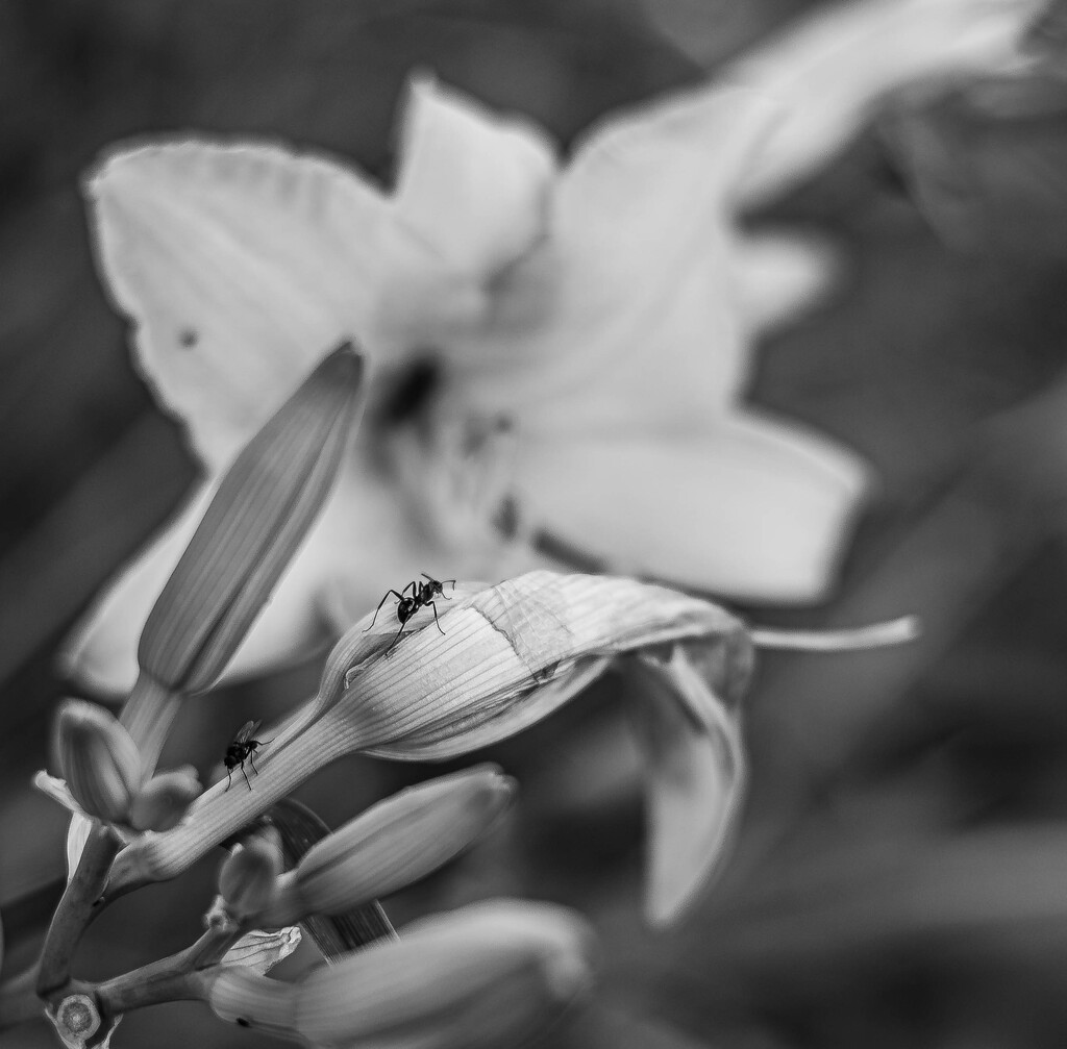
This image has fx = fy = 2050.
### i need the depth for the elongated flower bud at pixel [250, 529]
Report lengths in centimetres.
27.1 centimetres

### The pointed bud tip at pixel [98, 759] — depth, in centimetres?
24.8 centimetres

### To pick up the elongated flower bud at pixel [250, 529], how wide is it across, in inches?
0.5 inches

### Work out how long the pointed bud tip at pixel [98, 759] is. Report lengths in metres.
0.016 metres

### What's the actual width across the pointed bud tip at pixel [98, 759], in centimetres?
1.0 centimetres

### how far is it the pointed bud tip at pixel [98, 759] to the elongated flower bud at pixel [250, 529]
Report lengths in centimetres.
3.9 centimetres

